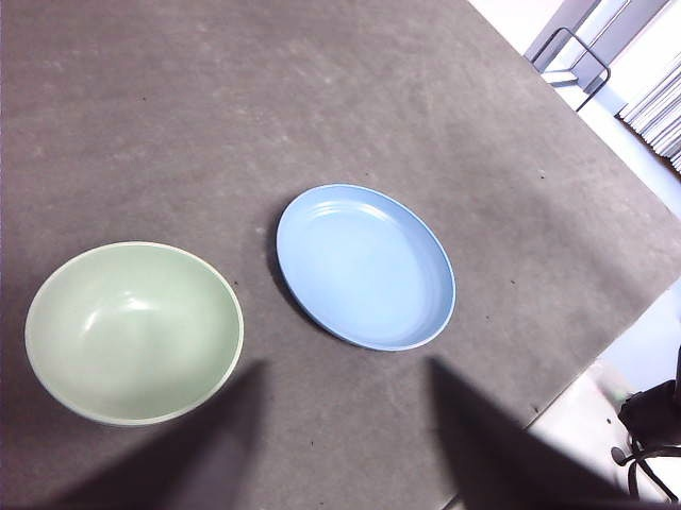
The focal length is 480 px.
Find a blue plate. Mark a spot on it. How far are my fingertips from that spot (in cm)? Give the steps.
Where the fingertips would meet: pixel (352, 371), depth ≈ 12.3 cm
Blue plate: pixel (365, 266), depth ≈ 51.2 cm
Forward = object depth - fingertip depth = 51.2 - 12.3 = 38.9 cm
Right of the fingertips ≈ 1.7 cm
Down from the fingertips ≈ -1.8 cm
Distance = √(forward² + right² + down²) = √(38.9² + 1.7² + (-1.8)²) = 39.0 cm
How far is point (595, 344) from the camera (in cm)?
59.9
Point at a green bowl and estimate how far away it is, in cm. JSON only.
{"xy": [135, 324], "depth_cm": 38.0}
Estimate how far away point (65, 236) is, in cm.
40.4
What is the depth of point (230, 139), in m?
0.543
